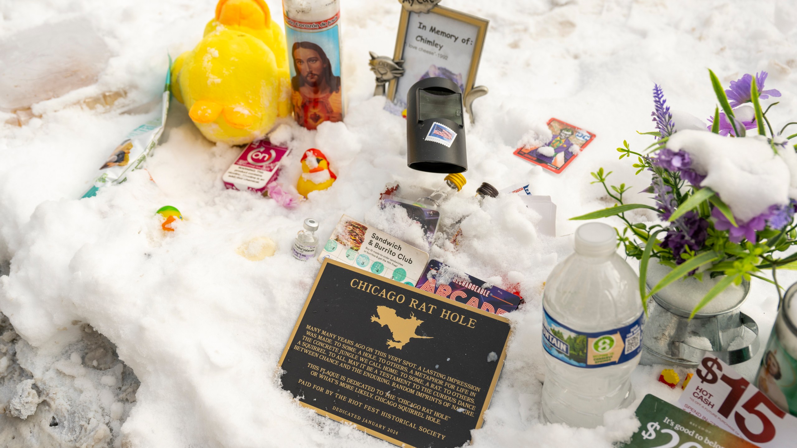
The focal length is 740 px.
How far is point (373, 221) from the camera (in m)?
0.841
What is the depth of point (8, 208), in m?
0.859
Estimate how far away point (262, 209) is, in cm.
89.7
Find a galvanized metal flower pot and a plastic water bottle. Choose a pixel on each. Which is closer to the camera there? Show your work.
Galvanized metal flower pot: at (697, 332), depth ≈ 68.4 cm
Plastic water bottle: at (590, 331), depth ≈ 61.3 cm
Comparison: 61.3 < 68.4
Answer: plastic water bottle
